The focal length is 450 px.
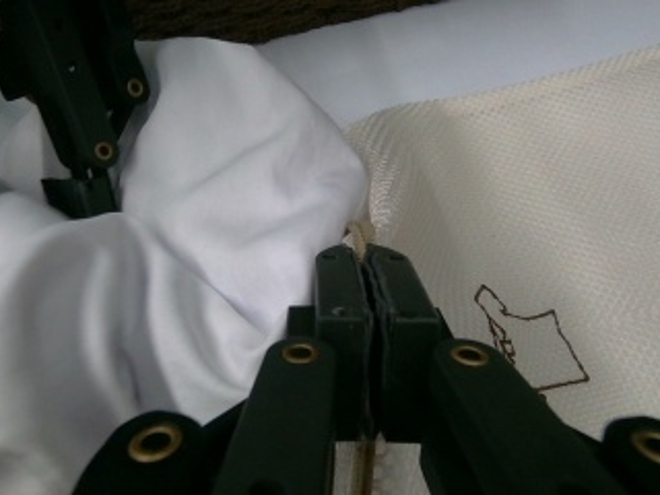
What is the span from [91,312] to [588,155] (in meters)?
0.259

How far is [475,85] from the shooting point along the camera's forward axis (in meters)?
0.281

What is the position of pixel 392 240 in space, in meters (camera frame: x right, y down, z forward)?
(0.032, -0.004, 0.234)

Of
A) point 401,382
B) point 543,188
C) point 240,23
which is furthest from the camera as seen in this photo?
point 240,23

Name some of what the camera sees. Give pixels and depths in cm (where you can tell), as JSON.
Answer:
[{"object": "white garment", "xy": [217, 207], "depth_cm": 16.3}, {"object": "mesh bag", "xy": [576, 194]}]

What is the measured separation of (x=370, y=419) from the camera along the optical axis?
84mm

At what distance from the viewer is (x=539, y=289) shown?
0.725 feet

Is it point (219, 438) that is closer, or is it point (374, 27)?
point (219, 438)

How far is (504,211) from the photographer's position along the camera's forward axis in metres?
0.241

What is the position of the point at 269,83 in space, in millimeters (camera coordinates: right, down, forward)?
(-24, -65, 176)

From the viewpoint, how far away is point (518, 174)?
25.0 cm

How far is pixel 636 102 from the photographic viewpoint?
26.9 centimetres

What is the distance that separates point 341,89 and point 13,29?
0.185m

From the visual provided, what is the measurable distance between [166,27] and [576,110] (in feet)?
0.837

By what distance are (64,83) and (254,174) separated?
0.214 feet

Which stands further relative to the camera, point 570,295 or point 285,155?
point 570,295

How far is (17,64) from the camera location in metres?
0.147

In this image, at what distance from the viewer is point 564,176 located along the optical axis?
249 millimetres
